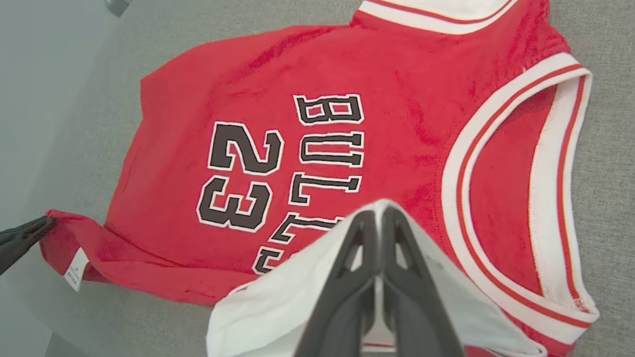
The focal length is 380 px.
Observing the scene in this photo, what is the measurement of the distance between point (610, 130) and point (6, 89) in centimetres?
100.9

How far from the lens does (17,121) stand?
836 millimetres

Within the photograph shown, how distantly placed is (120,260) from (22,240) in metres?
0.09

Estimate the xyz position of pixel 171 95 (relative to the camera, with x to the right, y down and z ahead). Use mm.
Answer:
(-143, -82, 401)

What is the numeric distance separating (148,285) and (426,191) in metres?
0.24

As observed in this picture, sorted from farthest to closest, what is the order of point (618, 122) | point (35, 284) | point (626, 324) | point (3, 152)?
point (3, 152), point (35, 284), point (618, 122), point (626, 324)

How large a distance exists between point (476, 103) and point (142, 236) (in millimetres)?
316

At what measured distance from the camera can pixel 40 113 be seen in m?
0.87

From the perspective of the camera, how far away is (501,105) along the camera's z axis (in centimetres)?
23.5

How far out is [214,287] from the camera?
1.006 feet

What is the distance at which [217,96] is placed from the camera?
36.9 centimetres

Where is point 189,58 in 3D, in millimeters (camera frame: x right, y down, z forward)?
(-125, -119, 398)

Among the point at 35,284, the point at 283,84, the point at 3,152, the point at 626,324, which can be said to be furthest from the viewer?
the point at 3,152

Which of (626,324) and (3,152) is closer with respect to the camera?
(626,324)

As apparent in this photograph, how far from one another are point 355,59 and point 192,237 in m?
0.21

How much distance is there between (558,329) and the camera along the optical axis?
6.92 inches

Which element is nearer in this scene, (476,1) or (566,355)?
(566,355)

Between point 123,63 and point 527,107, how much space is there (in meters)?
0.50

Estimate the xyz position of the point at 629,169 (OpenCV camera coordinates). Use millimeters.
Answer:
(178, -6, 196)

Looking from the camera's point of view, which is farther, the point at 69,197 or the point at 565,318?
the point at 69,197

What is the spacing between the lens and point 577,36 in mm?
241

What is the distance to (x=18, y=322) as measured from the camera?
86.4cm

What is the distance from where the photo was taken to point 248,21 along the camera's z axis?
425 millimetres
